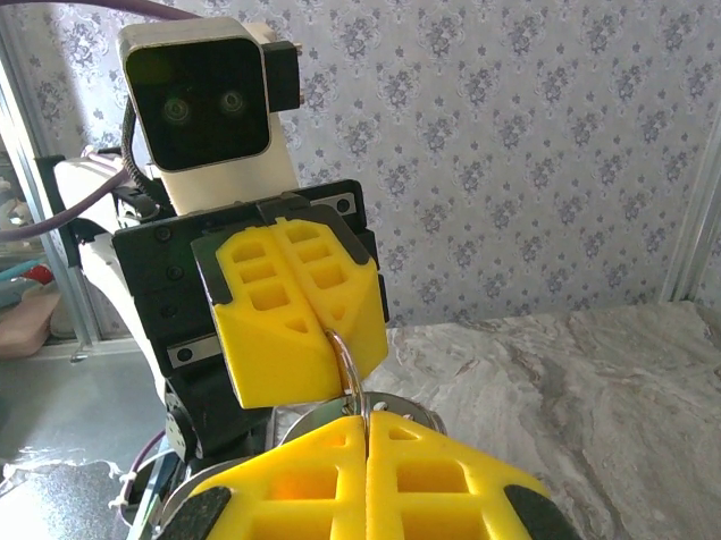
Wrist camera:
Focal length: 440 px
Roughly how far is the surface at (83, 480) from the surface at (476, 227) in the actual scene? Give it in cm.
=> Roughly 61.8 cm.
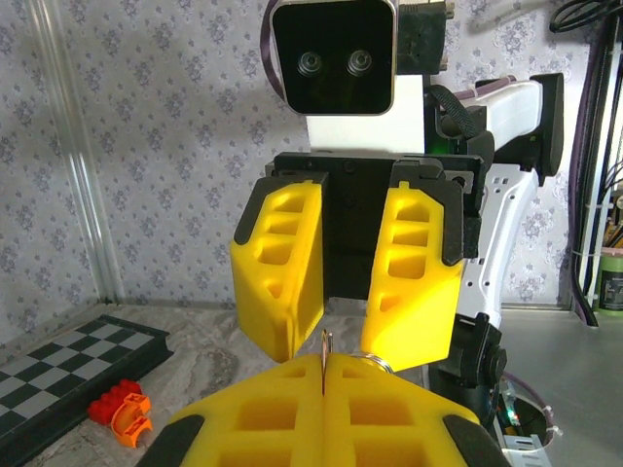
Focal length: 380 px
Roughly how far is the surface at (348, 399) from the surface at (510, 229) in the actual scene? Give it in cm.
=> Roughly 43.1 cm.
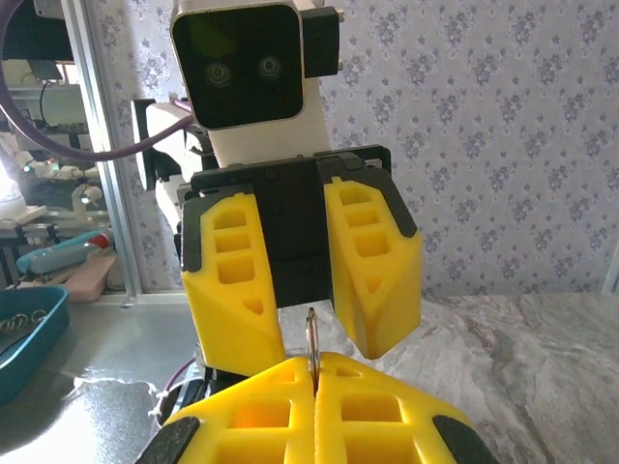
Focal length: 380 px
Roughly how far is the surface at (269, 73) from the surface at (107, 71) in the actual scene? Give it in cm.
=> Roughly 63.7 cm.
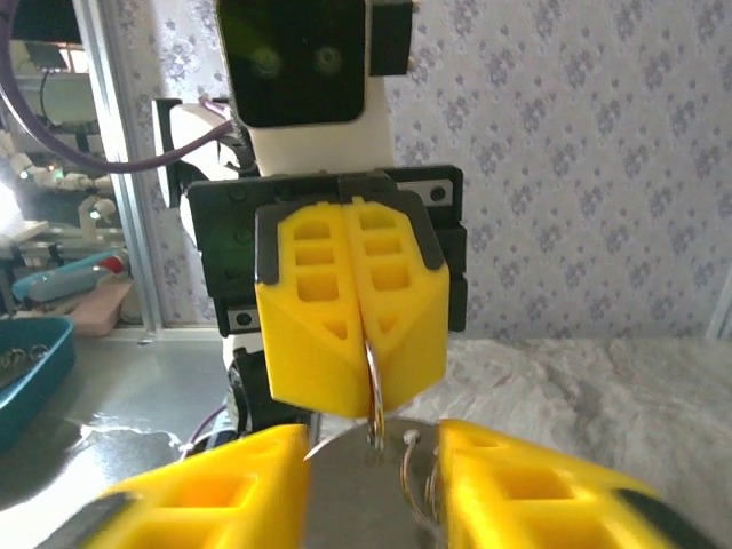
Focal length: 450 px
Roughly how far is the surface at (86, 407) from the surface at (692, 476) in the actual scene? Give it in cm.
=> Roughly 73.2 cm.
